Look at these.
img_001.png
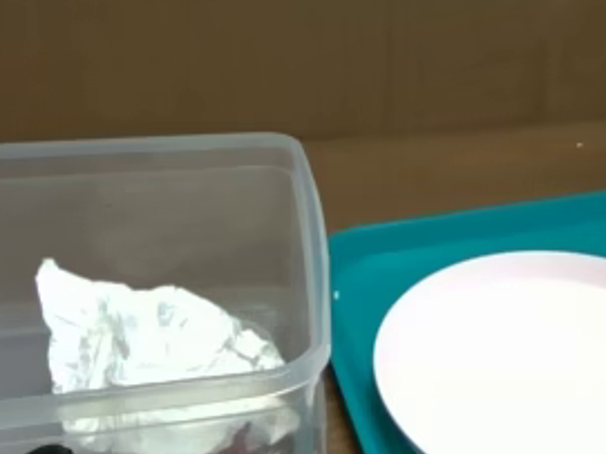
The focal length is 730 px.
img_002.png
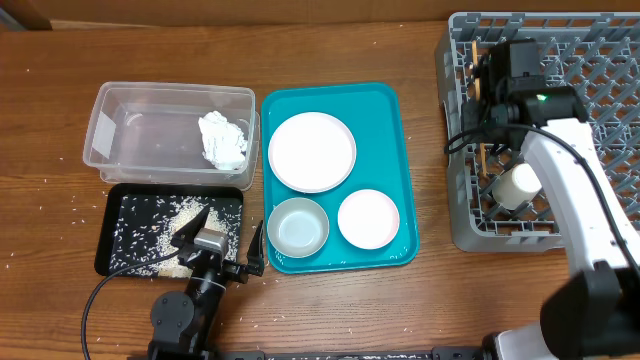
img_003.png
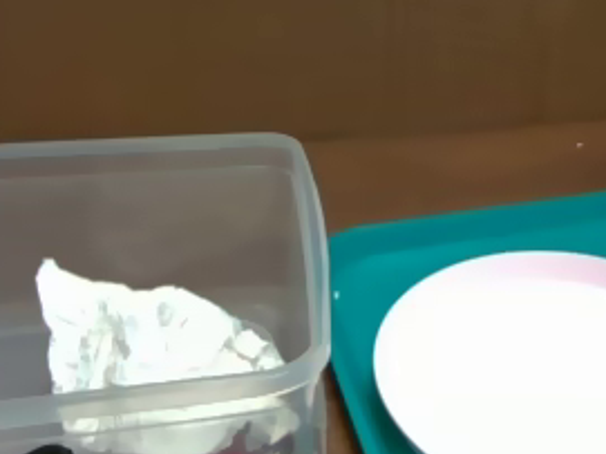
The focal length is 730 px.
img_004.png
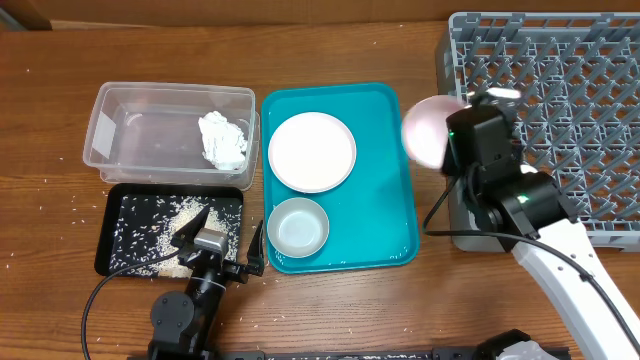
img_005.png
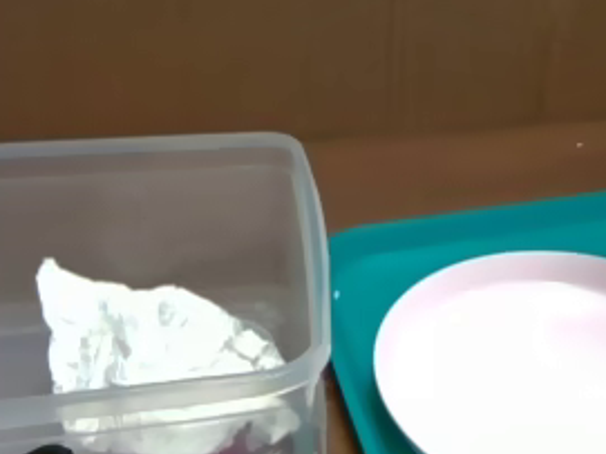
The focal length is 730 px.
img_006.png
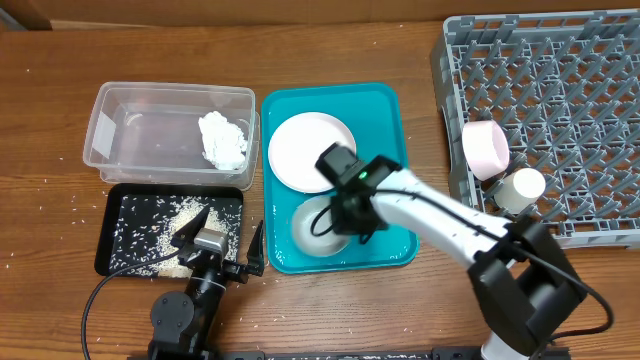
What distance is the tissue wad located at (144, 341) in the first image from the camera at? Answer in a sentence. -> In camera coordinates, the tissue wad located at (144, 341) in the first image has a depth of 0.30 metres.
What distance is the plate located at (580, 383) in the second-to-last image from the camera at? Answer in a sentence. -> Seen from the camera, the plate located at (580, 383) in the second-to-last image lies at a depth of 0.34 metres.
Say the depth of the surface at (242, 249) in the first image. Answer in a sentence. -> The range from the camera to the surface at (242, 249) in the first image is 0.39 metres.
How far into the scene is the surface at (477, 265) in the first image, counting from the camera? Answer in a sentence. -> The estimated depth of the surface at (477, 265) in the first image from the camera is 0.40 metres.
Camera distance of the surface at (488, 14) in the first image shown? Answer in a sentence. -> The camera sees the surface at (488, 14) in the first image shown at a depth of 0.59 metres.
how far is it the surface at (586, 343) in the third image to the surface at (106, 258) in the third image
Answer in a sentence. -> A straight line from the surface at (586, 343) in the third image to the surface at (106, 258) in the third image would be 0.25 metres long.
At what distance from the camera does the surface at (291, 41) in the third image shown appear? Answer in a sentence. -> The camera sees the surface at (291, 41) in the third image shown at a depth of 0.58 metres.
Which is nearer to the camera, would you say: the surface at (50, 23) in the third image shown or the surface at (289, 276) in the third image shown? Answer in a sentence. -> The nearer to the camera, of the surface at (50, 23) in the third image shown and the surface at (289, 276) in the third image shown, is the surface at (289, 276) in the third image shown.
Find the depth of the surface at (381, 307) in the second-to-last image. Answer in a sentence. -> The distance between the camera and the surface at (381, 307) in the second-to-last image comes out to 0.41 metres.
